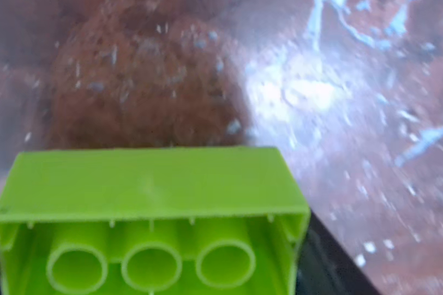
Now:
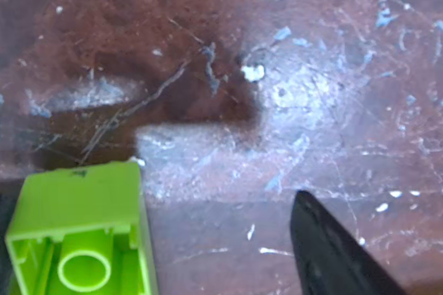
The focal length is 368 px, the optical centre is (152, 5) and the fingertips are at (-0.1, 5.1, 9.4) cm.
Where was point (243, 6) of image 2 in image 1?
[192, 110]
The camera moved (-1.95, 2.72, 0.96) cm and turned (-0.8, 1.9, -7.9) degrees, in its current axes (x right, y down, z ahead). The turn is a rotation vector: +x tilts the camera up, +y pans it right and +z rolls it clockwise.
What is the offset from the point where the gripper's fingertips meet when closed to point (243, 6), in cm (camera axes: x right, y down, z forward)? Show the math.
Match in image 1: (192, 110)
Lens distortion: small
With the camera's turn undone = (192, 110) rotated by (0.8, -1.9, 7.9) degrees = (165, 108)
Parallax in y = 108 − 6 = 102 px
Pixels from centre = 108 − 5 = 103 px
Depth = (focal length × move down − pixels from centre × move ahead) ÷ parallax = (368 × 2.72 − 103 × 0.96) ÷ 102 = (1000.96 − 98.88) ÷ 102 = 902.08 ÷ 102 = 8.8 cm
Right of the camera = (x − centre x) × depth ÷ focal length = (243 − 152) × 8.8 ÷ 368 = 2.2 cm
Down from the camera = (y − centre y) × depth ÷ focal length = (6 − 5) × 8.8 ÷ 368 = 0.0 cm
Offset = (right, down, depth) − fingertips = (2.2, 0.0, 8.8) − (-0.1, 5.1, 9.4) = (2.3, -5.1, -0.6) cm
Between the fingers? no
